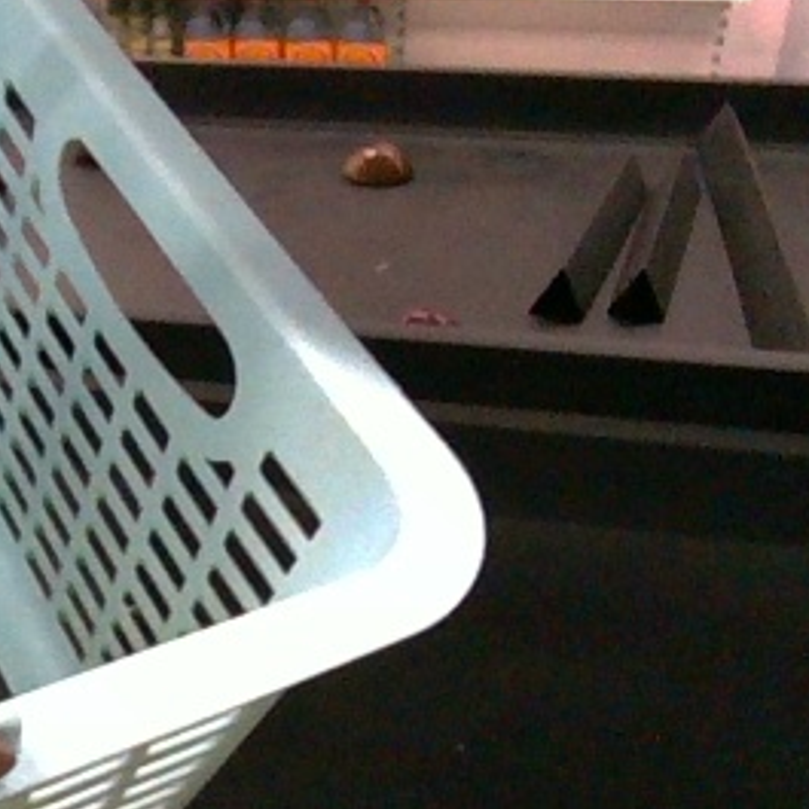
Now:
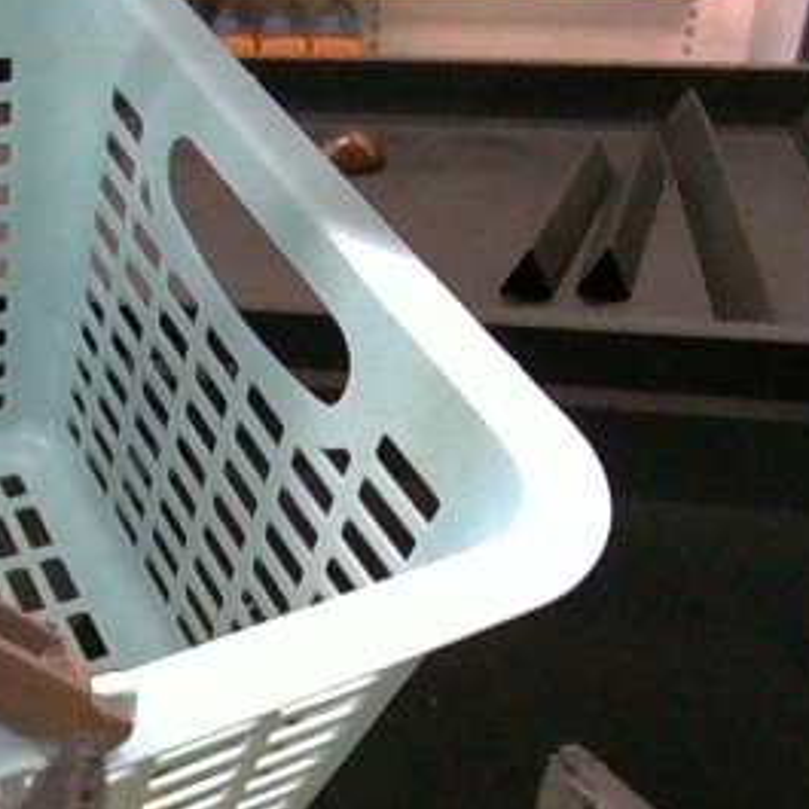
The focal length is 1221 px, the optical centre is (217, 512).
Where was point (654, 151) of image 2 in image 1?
[689, 168]
